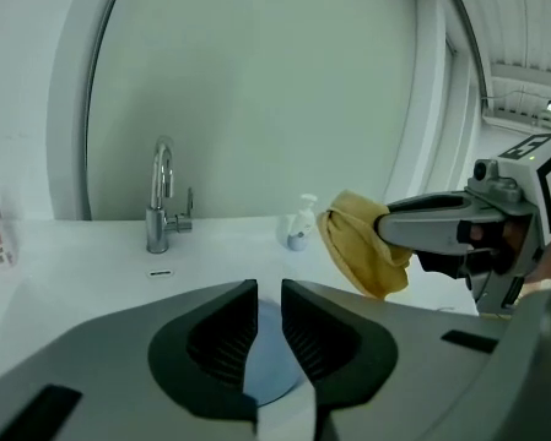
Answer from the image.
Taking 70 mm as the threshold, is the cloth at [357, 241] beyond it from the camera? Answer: yes
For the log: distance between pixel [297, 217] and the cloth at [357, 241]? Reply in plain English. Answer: 339 mm or so.
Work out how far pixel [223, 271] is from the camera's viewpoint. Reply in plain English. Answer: Approximately 435 mm.
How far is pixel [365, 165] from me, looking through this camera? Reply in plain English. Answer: Around 925 mm.
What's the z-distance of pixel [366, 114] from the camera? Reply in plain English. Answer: 770 mm or so.
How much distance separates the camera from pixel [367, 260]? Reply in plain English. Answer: The depth is 171 mm.
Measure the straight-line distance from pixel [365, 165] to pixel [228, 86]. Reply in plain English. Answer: Best guess: 796 mm.
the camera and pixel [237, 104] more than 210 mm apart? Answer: yes
